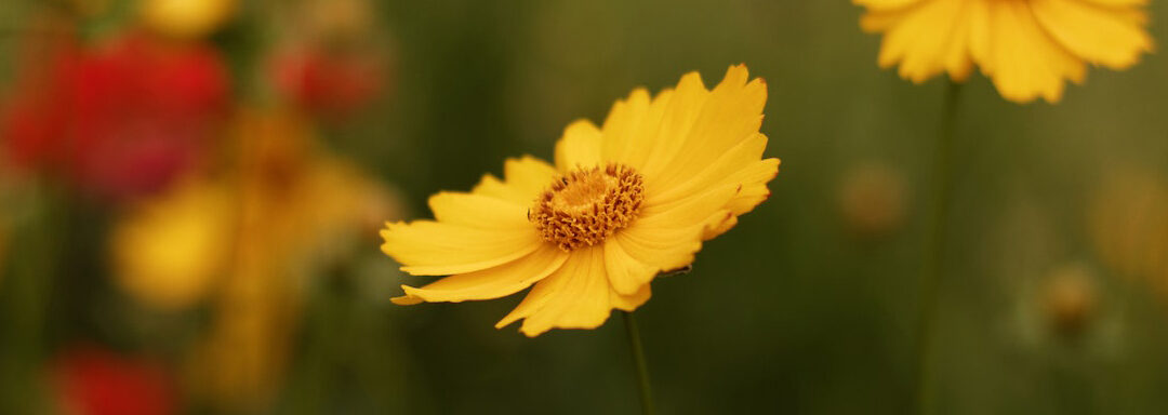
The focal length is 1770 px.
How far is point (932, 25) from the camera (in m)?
0.228
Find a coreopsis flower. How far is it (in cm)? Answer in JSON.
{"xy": [599, 209], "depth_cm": 21.7}
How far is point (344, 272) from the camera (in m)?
0.315
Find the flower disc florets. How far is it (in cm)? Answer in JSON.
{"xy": [587, 205], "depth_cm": 21.7}
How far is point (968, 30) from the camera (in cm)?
22.8
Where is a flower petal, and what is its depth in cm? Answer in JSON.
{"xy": [488, 280], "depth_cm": 21.1}
